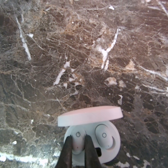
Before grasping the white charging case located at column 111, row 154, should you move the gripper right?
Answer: Yes
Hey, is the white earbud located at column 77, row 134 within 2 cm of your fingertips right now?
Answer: Yes
